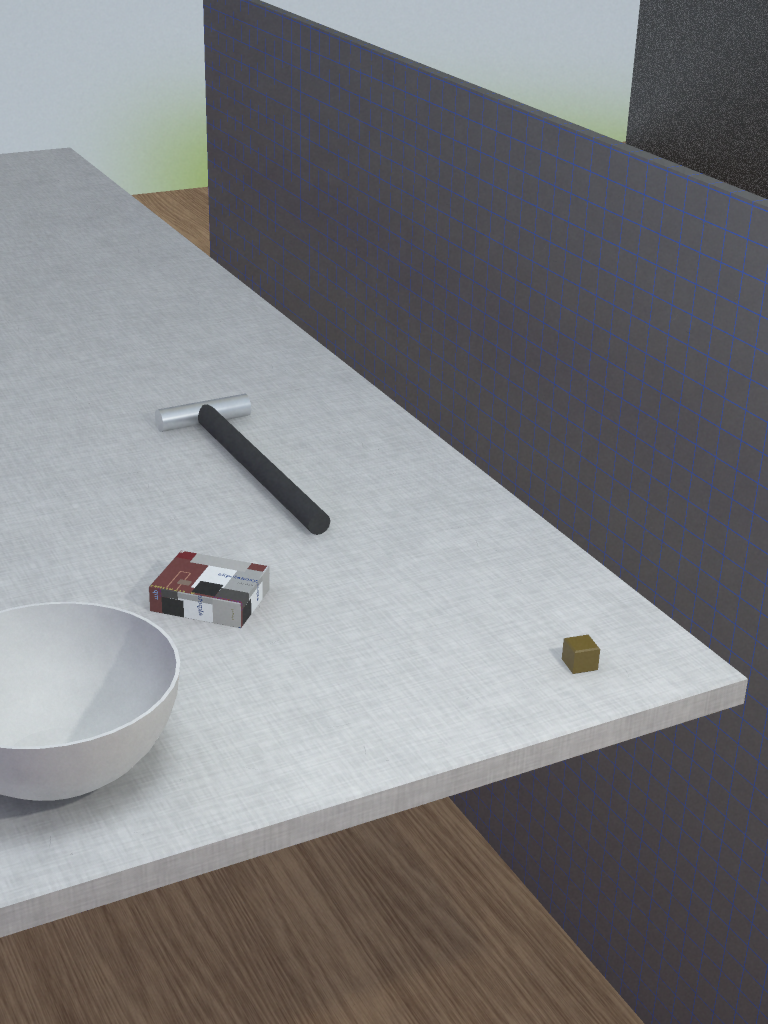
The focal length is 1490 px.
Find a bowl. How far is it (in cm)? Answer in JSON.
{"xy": [79, 696], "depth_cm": 121.6}
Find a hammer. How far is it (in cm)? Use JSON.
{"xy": [244, 452], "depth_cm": 162.3}
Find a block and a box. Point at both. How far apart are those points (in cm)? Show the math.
Block: at (580, 654), depth ≈ 128.8 cm
Box: at (209, 589), depth ≈ 135.5 cm
Difference across the image ≈ 33.4 cm
Depth difference = 135.5 - 128.8 = 6.7 cm
Total distance = √(difference across the image² + depth difference²) = √(33.4² + 6.7²) = 34.1 cm
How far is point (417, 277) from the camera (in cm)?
230.3
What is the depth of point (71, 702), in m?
1.22
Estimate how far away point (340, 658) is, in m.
1.31
